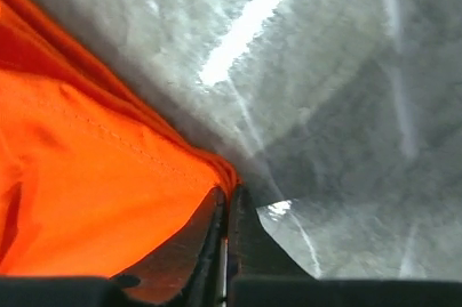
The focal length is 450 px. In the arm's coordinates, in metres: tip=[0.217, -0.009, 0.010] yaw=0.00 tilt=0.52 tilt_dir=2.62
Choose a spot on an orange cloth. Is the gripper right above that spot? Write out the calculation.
Orange cloth: at (20, 162)
Where the gripper would land: (232, 195)
Error right in the picture ≈ -0.089 m
Error up in the picture ≈ -0.008 m (measured parallel to the ground, though from here the point appears above the landing spot)
Picture right, in the arm's axes = (cos(yaw), sin(yaw)) = (cos(0.00), sin(0.00)) = (1.000, 0.000)
Picture up, in the arm's axes = (-sin(yaw), cos(yaw)) = (0.000, 1.000)
Move = error right * picture right + error up * picture up = -0.089 * (1.000, 0.000) + (-0.008) * (0.000, 1.000) = (-0.089, -0.008) m
Target = tip + move = (0.217, -0.009) + (-0.089, -0.008) = (0.128, -0.017) m
Distance to move = sqrt((-0.089)^2 + (-0.008)^2) = 0.089 m
Lined up (within 0.02 m)? 0.089 >= 0.02, so no
